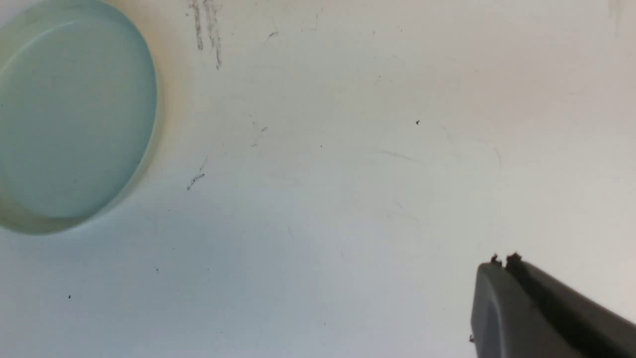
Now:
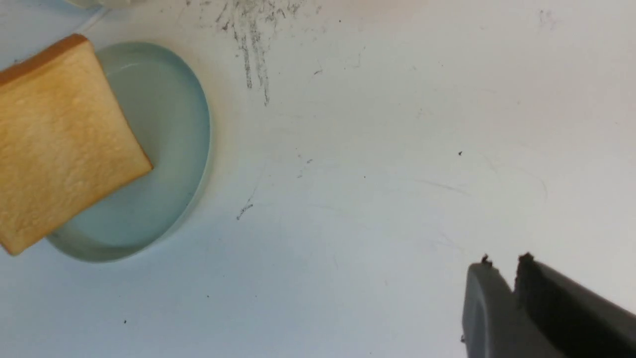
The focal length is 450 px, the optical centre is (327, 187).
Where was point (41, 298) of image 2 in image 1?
out of view
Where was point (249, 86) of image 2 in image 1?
[200, 48]
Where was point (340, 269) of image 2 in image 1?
[294, 241]
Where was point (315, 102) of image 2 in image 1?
[270, 67]
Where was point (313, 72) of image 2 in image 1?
[268, 34]
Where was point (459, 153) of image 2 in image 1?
[416, 122]
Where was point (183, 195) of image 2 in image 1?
[129, 163]
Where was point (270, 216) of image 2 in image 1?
[222, 186]
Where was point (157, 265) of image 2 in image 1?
[101, 238]
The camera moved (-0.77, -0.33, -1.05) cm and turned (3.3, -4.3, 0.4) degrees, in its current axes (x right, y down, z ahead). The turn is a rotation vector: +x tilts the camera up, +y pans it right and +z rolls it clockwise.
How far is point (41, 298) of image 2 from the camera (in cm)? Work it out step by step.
Same point in image 1: out of view, so can't triangulate
Estimated depth ≈ 39.2 cm
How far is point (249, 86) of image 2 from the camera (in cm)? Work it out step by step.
Same point in image 1: (200, 48)
Lens distortion: small
With the camera's turn undone = (200, 48) rotated by (-3.3, 4.3, -0.4) degrees = (237, 79)
Shift in x = 237 − 249 = -12 px
Pixels from centre = 237 − 327 = -90 px
Depth = (focal length × move right − pixels from centre × move ahead) ÷ shift = (450 × (-0.77) − (-90) × (-1.05)) ÷ (-12) = (-346.5 − 94.5) ÷ (-12) = -441 ÷ (-12) = 36.8 cm
